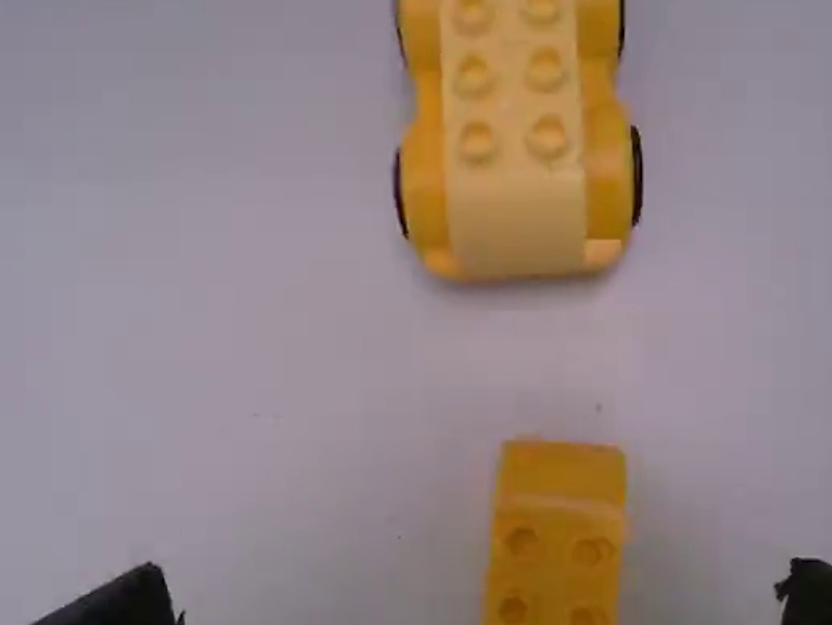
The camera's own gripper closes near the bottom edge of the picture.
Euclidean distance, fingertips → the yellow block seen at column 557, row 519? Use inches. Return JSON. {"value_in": 2.1}
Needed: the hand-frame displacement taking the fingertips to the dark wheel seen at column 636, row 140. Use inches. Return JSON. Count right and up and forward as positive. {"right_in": 1.5, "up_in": 2.2, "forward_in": 3.5}
